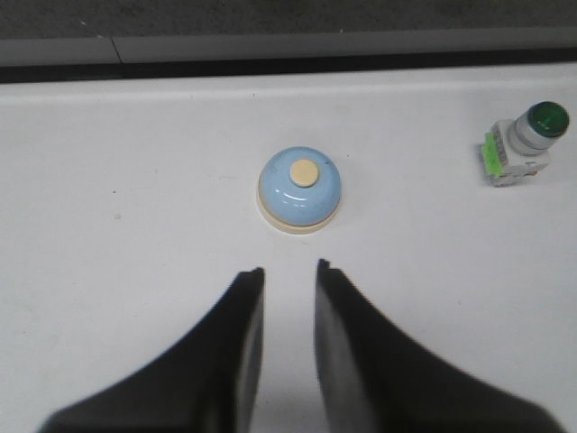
In terms of distance to the camera, which is greater: the surface at [176, 168] or the surface at [563, 68]?
The surface at [563, 68].

In terms of distance from the camera, does the surface at [55, 347] exceed the surface at [317, 43]? Write 1 for yes and 0 for no.
0

Find the depth of the surface at [35, 338].
29 cm.

Say the depth of the surface at [267, 250].
33 cm.

what depth is the surface at [25, 287] at
30 cm.

